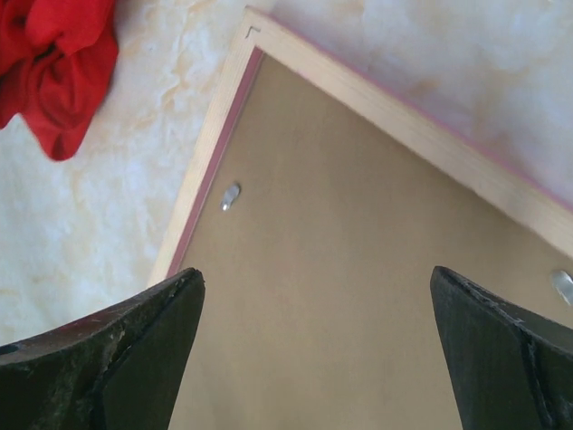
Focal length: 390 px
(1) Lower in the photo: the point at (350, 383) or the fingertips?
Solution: the point at (350, 383)
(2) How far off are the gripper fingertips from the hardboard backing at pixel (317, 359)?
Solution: 5.4 in
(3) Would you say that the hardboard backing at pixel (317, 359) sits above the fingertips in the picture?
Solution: no
